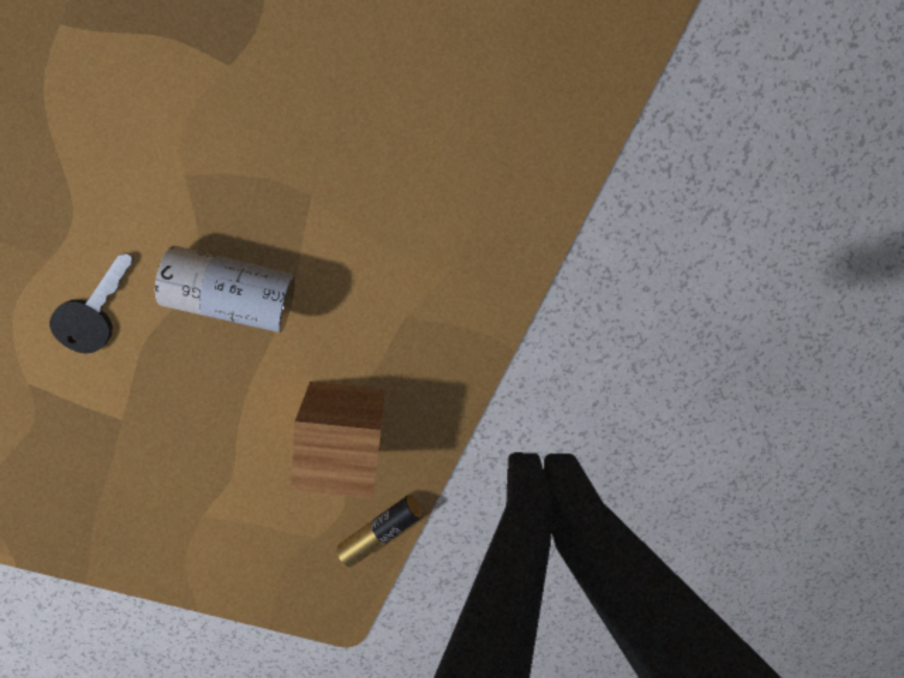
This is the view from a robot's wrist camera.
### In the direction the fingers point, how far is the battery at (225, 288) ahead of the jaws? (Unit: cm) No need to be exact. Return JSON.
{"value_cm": 9}

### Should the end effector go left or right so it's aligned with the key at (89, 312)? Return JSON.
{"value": "left"}

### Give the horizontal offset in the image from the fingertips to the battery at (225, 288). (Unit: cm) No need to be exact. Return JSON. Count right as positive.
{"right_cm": -12}

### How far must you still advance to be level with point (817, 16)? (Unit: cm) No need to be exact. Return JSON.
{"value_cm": 12}

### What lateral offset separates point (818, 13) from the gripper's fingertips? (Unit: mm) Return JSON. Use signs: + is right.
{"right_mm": 120}

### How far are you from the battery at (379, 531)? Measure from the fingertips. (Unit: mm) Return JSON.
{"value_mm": 172}

